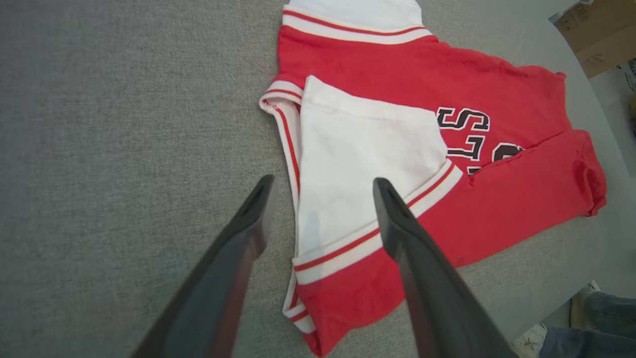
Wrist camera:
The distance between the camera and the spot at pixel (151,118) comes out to 0.14 meters.
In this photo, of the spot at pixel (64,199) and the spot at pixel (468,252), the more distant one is the spot at pixel (468,252).
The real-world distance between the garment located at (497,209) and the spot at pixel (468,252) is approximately 0.06 meters.
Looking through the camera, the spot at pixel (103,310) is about 0.11 meters away.
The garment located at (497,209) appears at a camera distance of 0.22 meters.
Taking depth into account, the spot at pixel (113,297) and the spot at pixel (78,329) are 0.02 meters apart.
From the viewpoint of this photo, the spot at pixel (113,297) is 0.12 meters away.
